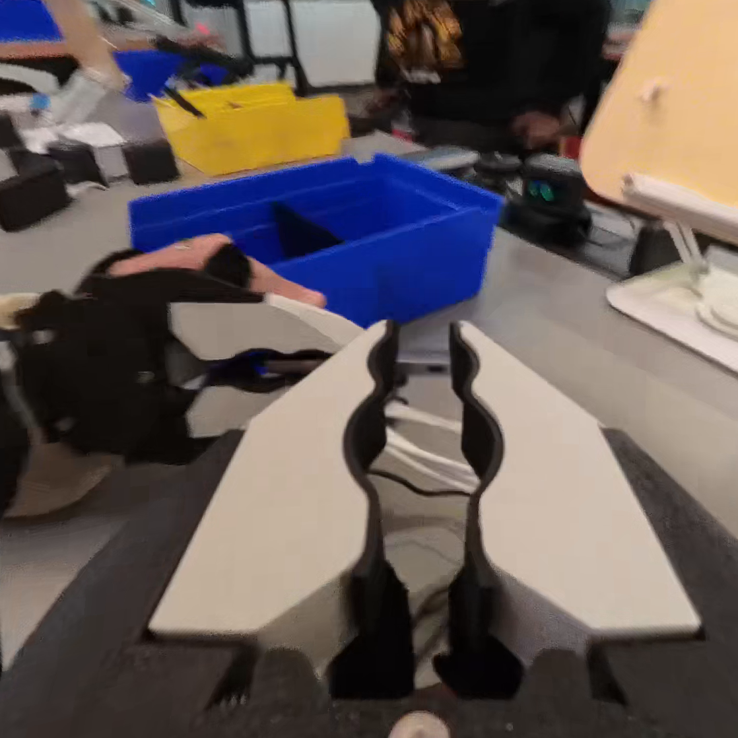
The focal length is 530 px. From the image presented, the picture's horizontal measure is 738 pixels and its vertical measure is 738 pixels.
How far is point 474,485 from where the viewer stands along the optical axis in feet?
1.100

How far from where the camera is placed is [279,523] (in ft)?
0.257

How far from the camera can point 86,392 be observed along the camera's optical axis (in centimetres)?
24.9

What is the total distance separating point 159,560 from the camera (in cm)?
7.5

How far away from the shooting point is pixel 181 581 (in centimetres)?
7.1

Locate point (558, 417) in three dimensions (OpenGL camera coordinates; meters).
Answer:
(0.035, -0.009, -0.093)

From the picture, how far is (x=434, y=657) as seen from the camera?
10.12 inches

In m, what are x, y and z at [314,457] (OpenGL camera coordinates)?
(-0.008, -0.015, -0.090)

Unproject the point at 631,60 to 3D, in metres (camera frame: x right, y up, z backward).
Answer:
(0.238, 0.273, -0.455)

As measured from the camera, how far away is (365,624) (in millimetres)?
76

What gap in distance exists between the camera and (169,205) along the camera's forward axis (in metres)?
0.540

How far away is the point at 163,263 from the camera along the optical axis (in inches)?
11.24
